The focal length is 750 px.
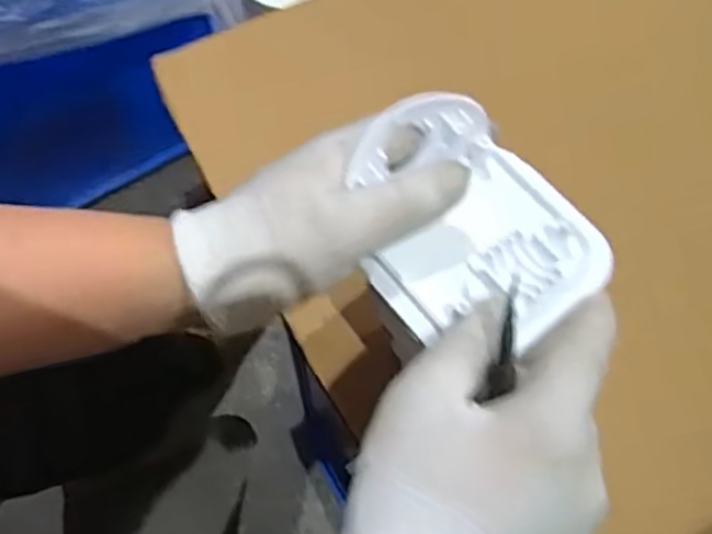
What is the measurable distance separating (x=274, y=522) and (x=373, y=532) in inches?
21.70

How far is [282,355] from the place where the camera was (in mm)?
829

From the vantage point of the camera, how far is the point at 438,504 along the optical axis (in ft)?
0.766

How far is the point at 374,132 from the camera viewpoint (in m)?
0.306

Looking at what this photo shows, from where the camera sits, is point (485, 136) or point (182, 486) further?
point (182, 486)

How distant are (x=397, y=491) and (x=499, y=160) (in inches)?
6.18

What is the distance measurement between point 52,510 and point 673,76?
2.504 feet

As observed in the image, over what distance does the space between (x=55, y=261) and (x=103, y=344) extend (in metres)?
0.039

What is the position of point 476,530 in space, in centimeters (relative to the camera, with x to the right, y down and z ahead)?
(3.8, 8.3, 23.3)

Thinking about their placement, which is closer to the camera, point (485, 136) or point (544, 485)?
point (544, 485)

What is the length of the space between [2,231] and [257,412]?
0.528 meters

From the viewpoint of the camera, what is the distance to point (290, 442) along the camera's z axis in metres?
0.785

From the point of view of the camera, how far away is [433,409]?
25.1 centimetres

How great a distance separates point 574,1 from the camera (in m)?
0.688

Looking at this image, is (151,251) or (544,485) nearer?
(544,485)

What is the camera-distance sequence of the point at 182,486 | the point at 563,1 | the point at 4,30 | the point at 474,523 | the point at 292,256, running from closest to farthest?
the point at 474,523, the point at 292,256, the point at 4,30, the point at 563,1, the point at 182,486

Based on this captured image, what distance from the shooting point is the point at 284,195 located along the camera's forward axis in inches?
11.74

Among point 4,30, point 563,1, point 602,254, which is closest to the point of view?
point 602,254

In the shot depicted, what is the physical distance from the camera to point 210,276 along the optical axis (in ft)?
0.945

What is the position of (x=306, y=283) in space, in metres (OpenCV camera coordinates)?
(-0.019, 0.006, 0.291)

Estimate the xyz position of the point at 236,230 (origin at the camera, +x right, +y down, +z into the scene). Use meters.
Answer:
(-0.047, -0.014, 0.293)

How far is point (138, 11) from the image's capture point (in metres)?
0.684

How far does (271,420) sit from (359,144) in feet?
1.777
